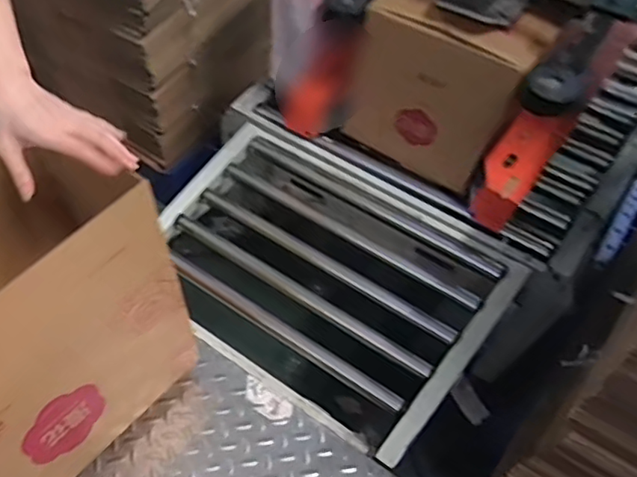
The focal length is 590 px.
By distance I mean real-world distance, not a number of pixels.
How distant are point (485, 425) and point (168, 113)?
110.1 cm

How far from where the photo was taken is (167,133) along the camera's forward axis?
156.1 centimetres

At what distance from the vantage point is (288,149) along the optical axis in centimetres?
120.6

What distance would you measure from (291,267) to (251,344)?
1.390 ft

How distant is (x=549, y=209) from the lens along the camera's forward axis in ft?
3.949

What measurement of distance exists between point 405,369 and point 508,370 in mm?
537

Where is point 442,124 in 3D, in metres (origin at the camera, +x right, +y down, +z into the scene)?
(0.198, -0.189, 1.106)

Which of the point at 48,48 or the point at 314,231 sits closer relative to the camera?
the point at 314,231

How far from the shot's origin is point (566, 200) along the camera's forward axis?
1.226 m

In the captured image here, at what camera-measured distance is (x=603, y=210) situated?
123.0cm

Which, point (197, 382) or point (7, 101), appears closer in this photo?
point (7, 101)

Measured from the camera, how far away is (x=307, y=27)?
1084mm

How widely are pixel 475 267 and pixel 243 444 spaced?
528 millimetres

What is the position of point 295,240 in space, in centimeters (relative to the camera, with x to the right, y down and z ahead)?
(-5.0, 0.7, 109.7)

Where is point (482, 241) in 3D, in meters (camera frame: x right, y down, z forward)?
(0.275, 0.012, 1.128)

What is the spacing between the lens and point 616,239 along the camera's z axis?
1.702 metres

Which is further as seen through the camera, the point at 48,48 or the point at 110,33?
the point at 48,48

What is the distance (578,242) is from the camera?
1.168 metres

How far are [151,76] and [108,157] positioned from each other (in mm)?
806

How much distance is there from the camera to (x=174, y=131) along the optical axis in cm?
157.5

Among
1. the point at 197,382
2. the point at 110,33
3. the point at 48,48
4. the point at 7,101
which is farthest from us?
the point at 48,48

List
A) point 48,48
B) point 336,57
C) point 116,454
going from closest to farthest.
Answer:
point 116,454 → point 336,57 → point 48,48

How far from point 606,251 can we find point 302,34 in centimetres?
104.1
